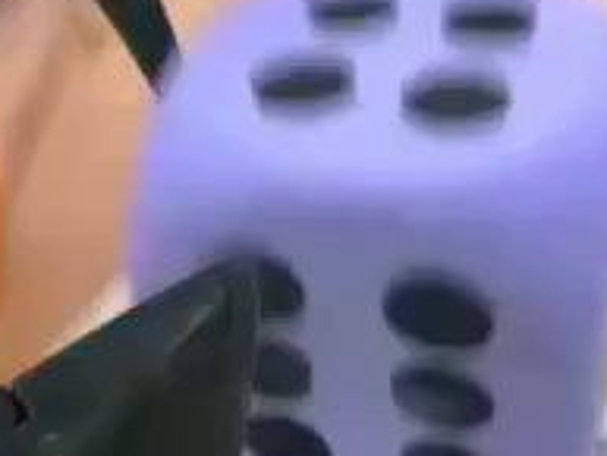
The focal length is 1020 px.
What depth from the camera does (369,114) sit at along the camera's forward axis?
0.15 m

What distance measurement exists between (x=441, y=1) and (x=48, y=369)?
11.1cm

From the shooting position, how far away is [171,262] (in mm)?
158

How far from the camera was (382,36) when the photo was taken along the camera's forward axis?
0.17 m

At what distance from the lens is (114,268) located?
0.29 m

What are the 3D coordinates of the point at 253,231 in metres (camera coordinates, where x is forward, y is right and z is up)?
(0.150, -0.007, 0.000)

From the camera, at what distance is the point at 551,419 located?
16.4 centimetres

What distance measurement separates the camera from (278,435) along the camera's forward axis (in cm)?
18.1

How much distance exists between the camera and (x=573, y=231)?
0.14 m

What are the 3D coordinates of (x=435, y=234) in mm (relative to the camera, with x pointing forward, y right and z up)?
(141, 19, -1)

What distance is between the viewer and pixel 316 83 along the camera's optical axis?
0.523 ft

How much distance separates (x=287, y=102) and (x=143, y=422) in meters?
0.09

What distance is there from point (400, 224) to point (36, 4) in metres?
0.30

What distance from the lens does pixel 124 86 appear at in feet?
1.16

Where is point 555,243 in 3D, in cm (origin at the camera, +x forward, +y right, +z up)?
(14.1, 3.6, -0.2)
